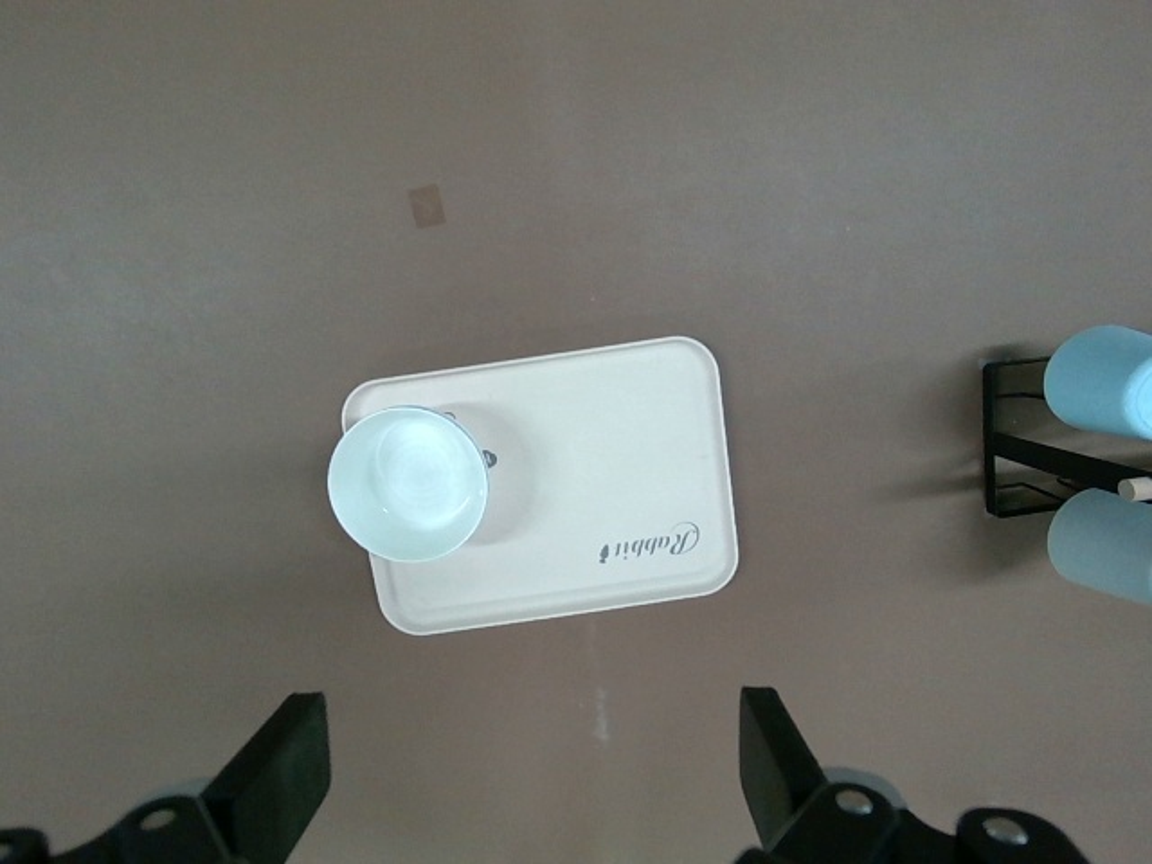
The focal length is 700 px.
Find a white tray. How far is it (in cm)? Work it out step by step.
Location: (609, 504)
Endpoints: (524, 360), (562, 615)
Apparent span = sqrt((562 - 524)^2 + (615 - 360)^2) = 258 px
Physical span ≈ 22.0 cm
Distance = focal length * physical span / apparent span = 700 * 22.0 / 258 = 59.7 cm
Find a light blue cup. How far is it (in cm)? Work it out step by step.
Location: (405, 468)
Endpoints: (328, 484), (486, 484)
Apparent span = 486 - 328 = 158 px
Physical span ≈ 11.9 cm
Distance = focal length * physical span / apparent span = 700 * 11.9 / 158 = 52.7 cm
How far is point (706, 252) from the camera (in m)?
0.555
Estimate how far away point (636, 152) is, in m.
0.541
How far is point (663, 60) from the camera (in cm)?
53.0
